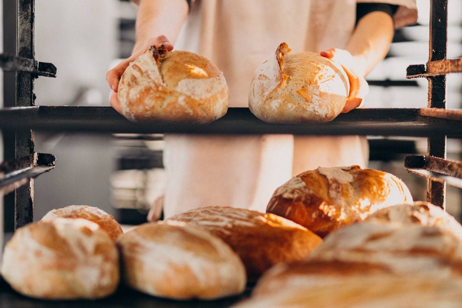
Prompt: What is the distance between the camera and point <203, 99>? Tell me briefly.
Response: The depth of point <203, 99> is 1.32m.

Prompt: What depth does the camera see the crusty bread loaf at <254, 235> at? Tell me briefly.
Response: The camera sees the crusty bread loaf at <254, 235> at a depth of 1.13m.

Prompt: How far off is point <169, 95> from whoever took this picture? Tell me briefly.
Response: In this image, the depth of point <169, 95> is roughly 1.31m.

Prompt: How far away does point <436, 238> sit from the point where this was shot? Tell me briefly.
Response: The range from the camera to point <436, 238> is 0.97m.

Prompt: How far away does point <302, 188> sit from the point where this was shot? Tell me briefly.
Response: From the lens, point <302, 188> is about 1.27m away.

